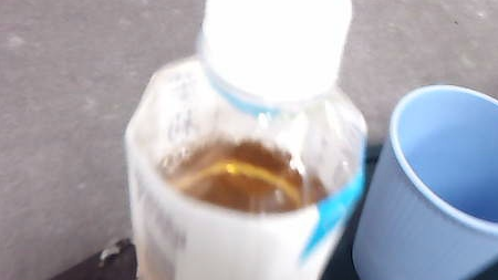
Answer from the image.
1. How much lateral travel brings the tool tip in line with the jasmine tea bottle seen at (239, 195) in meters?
Left: 0.022 metres.
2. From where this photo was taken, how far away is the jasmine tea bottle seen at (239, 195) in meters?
0.123 metres.
